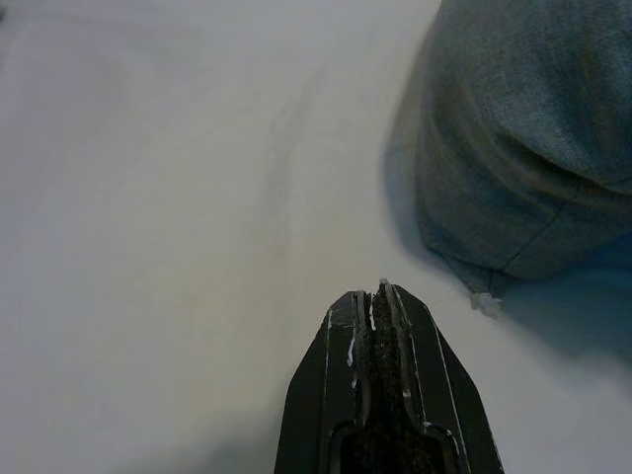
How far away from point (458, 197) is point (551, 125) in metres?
0.08

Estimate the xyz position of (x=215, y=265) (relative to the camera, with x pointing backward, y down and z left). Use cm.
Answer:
(-25.2, 1.6, 6.5)

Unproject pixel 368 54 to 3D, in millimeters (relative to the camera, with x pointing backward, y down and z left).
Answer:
(-364, -168, -44)

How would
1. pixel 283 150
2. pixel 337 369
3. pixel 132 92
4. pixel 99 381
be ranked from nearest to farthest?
pixel 337 369, pixel 99 381, pixel 283 150, pixel 132 92

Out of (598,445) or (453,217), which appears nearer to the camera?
(598,445)

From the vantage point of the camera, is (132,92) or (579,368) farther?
(132,92)

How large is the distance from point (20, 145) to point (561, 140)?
16.83 inches

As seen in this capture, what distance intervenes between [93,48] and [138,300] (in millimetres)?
370

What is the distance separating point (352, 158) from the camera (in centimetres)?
28.8

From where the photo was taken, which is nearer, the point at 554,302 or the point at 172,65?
the point at 554,302

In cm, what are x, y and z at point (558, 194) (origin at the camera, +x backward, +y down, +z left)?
(-16.0, -1.8, -9.5)

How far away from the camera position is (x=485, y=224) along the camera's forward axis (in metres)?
0.20

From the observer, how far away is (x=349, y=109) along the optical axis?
0.32 m

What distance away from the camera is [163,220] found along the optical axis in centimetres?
28.0

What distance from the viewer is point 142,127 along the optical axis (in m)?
0.35

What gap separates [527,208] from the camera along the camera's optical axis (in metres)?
0.18

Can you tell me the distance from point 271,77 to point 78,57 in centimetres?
25.3

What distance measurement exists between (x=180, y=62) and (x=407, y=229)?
0.31 m

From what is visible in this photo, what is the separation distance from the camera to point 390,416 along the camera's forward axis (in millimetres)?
71

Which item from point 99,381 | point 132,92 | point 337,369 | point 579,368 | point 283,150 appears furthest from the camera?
point 132,92

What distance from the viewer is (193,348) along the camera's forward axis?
0.730 ft

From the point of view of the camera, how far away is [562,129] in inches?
5.29

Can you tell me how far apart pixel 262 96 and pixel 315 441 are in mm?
331
